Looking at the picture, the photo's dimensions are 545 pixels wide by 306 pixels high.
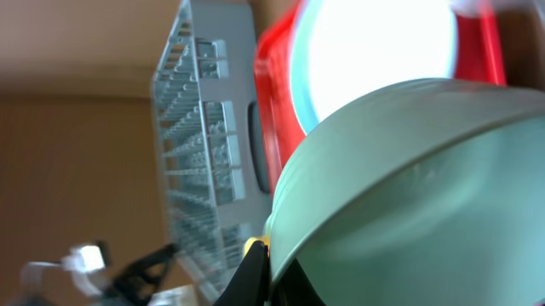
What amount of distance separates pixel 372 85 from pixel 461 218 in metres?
0.16

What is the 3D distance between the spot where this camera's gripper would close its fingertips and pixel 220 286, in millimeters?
456

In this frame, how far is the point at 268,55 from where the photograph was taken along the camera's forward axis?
40.6 centimetres

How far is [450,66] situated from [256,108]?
0.29 meters

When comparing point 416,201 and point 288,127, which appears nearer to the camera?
point 416,201

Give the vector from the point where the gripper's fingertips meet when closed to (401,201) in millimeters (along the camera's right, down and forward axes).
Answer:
(61, -12, 32)

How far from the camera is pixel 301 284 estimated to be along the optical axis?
0.208 feet

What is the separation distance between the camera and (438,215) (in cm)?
12.4

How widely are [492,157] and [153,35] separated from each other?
775mm

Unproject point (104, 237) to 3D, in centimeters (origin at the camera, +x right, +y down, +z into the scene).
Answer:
(-50.6, 26.1, 83.9)

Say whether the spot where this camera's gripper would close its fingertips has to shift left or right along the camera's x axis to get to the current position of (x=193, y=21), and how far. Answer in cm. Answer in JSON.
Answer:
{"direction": "left", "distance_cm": 11.1}

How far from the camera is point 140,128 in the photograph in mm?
899

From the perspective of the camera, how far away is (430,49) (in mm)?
198

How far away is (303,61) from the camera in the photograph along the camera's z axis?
0.32m

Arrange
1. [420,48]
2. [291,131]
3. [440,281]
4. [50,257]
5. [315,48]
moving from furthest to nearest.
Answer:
1. [50,257]
2. [291,131]
3. [315,48]
4. [420,48]
5. [440,281]

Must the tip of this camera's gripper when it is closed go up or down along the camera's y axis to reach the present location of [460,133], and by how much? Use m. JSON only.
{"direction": "up", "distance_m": 0.039}

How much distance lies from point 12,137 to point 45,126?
0.08m

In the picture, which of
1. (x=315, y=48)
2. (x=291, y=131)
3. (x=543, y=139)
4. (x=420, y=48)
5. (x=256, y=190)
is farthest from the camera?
(x=256, y=190)

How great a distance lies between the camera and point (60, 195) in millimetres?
797

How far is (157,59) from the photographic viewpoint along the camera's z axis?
2.708ft

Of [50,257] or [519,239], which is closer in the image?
[519,239]

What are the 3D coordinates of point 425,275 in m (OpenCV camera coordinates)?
(0.070, 0.056, 0.124)

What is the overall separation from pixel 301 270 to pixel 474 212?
0.09 m

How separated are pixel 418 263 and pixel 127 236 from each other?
930mm

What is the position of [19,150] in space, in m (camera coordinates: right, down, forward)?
(-0.702, -0.004, 0.766)

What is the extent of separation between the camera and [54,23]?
1.918 feet

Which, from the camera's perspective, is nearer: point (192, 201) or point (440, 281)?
point (440, 281)
